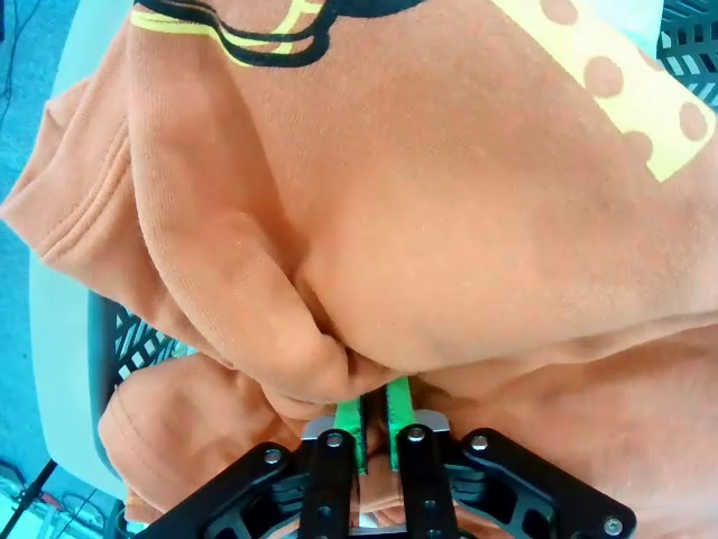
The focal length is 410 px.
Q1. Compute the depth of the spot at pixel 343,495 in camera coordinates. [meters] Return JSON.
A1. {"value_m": 0.082}

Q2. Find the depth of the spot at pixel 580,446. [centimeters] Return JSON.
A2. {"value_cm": 11.4}

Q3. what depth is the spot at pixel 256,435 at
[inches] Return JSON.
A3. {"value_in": 5.3}

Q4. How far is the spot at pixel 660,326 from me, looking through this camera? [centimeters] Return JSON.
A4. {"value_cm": 10.3}

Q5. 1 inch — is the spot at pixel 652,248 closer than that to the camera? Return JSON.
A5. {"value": false}

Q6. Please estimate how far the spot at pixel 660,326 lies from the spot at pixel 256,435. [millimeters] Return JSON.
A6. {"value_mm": 141}

